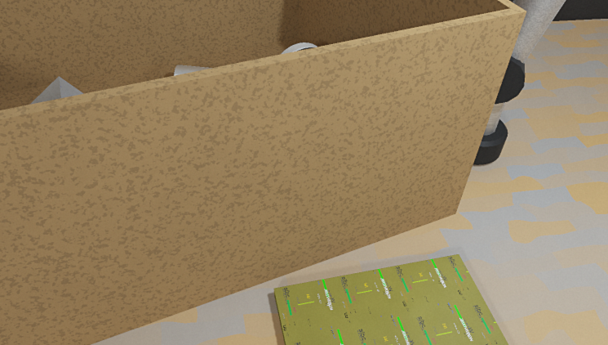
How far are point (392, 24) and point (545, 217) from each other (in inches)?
10.09

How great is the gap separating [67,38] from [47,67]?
0.05 metres

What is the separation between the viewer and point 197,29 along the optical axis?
2.259 ft

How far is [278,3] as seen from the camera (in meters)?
0.71

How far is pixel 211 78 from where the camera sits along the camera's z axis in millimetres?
287

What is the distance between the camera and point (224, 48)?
72.4 cm

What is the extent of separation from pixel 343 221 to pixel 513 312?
0.553 feet

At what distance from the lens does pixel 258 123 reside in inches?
12.72

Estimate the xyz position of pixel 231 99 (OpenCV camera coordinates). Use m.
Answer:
(-0.044, -0.044, 0.302)

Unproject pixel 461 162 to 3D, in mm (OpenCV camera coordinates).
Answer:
(145, -9, 451)

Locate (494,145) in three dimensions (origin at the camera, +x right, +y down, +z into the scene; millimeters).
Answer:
(212, -29, 543)

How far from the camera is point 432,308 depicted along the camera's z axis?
16.38 inches

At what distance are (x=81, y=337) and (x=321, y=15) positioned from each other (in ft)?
1.57

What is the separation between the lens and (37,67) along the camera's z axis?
63.5cm

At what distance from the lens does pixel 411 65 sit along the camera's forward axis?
1.135 ft

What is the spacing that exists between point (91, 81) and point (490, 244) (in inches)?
20.92

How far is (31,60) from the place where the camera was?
627 millimetres

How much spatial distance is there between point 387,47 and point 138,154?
171 mm
